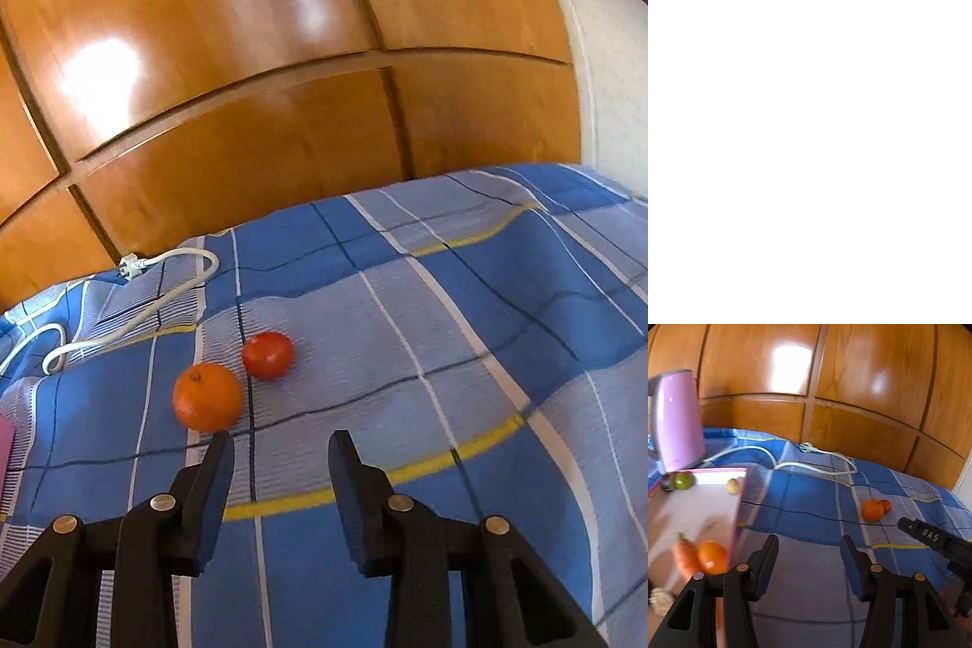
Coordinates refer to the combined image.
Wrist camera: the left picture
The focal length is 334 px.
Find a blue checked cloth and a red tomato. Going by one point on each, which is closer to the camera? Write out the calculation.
Blue checked cloth: pixel (478, 379), depth ≈ 15.0 cm
Red tomato: pixel (267, 355), depth ≈ 18.8 cm
Compare the depths: 15.0 < 18.8
Closer: blue checked cloth
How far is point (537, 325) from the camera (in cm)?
14.3
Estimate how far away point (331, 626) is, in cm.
9.4
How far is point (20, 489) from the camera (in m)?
0.187
